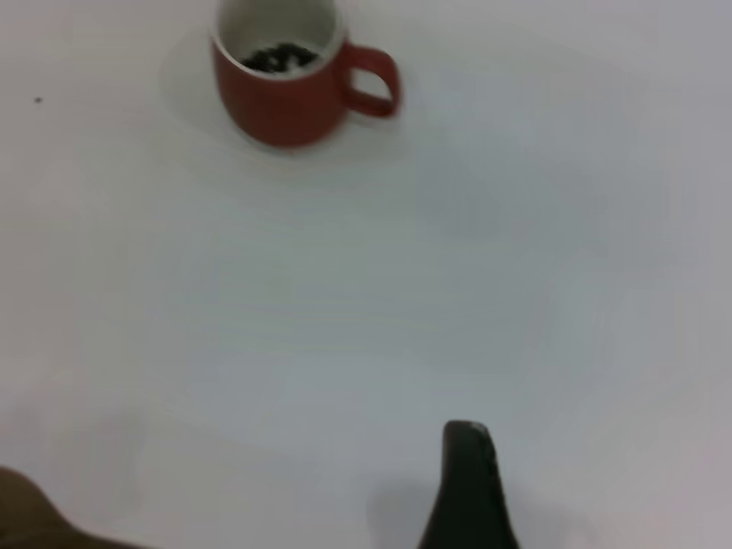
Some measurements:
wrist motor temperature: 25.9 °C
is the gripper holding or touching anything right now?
No, the gripper doesn't appear to be holding or touching anything.
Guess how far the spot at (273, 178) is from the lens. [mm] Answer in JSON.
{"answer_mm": 491}
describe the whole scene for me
A red mug with a white interior sits on a plain white surface near the top of the view, with some small dark bits inside it. Dark gripper parts poke in along the bottom edge, and there's a tiny dark speck on the surface to the left of the mug. The rest of the surface is empty.
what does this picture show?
A wrist camera view of a red mug with dark bits inside it on a white surface, with dark gripper parts at the bottom edge.
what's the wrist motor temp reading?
25.9 °C
